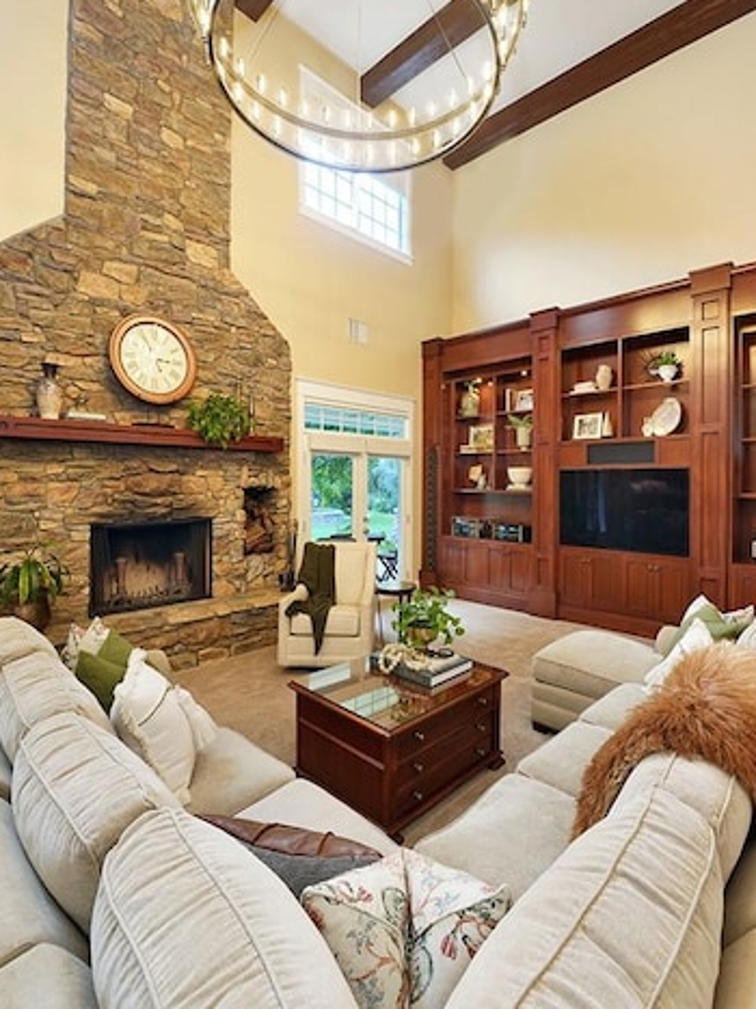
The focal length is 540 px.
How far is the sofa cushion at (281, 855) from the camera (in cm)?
113.4
